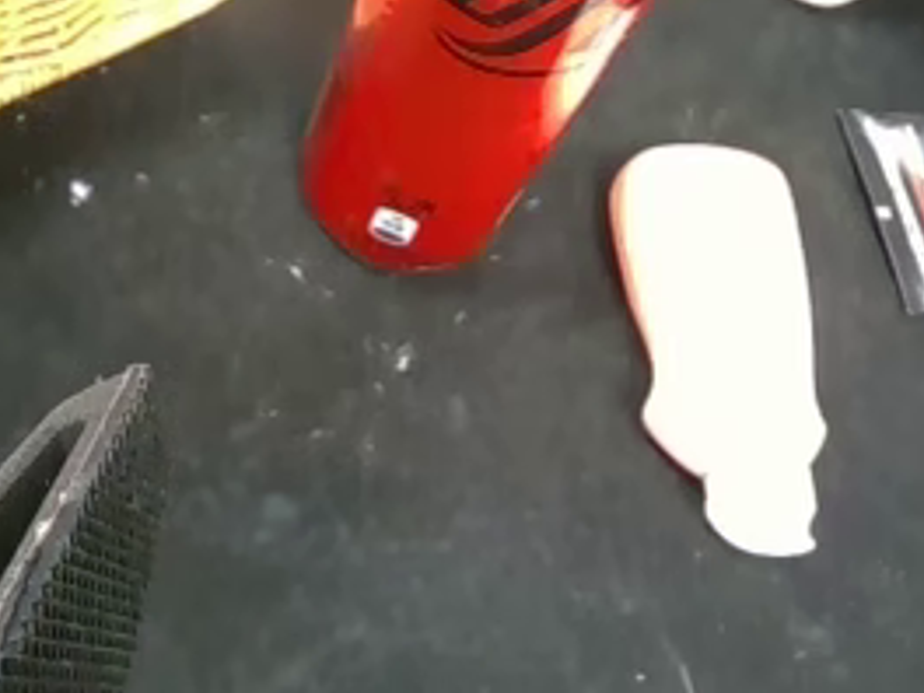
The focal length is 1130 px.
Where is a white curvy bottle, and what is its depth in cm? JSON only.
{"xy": [705, 201], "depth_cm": 31.6}
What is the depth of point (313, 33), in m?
0.318
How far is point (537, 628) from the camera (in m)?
0.279
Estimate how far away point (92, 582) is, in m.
0.098
